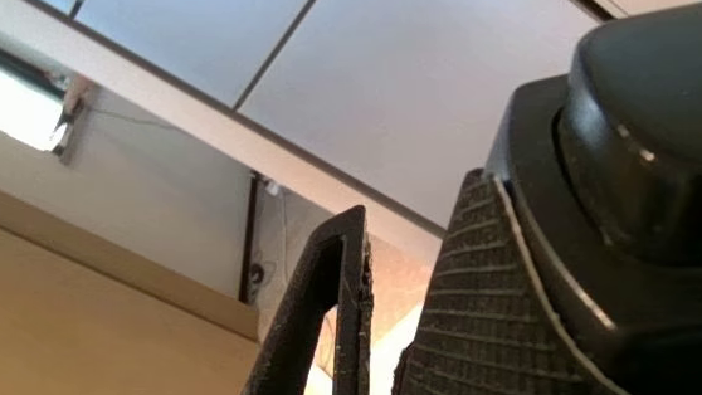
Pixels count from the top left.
Tell me if the spot at pixel 133,123 is nearer to the camera than 9 metres.
Yes.

I want to know how far the spot at pixel 167,284 is from the spot at pixel 449,44.
It comes to 1.98 metres.

How far do you reckon the spot at pixel 531,1 is from the spot at pixel 123,224?
About 2.51 metres.

How much more distant than the spot at pixel 123,224 is the spot at pixel 183,151?
0.60 metres, approximately.

If I'm looking through this camera, how far away is the spot at pixel 531,1?
It's about 1.70 metres away.

